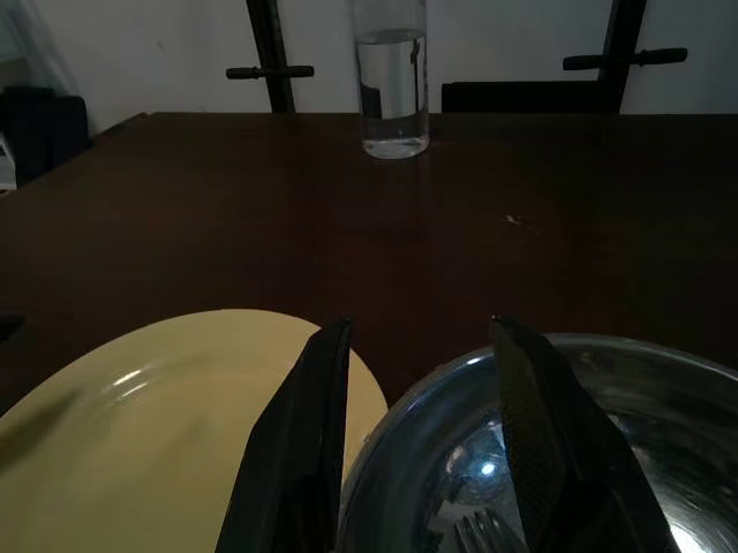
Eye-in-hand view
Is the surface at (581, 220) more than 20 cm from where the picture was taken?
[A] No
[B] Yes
[B]
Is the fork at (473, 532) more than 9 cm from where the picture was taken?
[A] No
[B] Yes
[B]
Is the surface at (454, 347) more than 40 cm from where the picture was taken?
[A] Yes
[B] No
[B]
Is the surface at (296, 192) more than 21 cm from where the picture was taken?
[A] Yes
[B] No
[A]
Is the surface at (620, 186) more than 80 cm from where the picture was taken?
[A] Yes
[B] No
[B]
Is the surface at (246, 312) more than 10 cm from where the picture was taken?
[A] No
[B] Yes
[B]
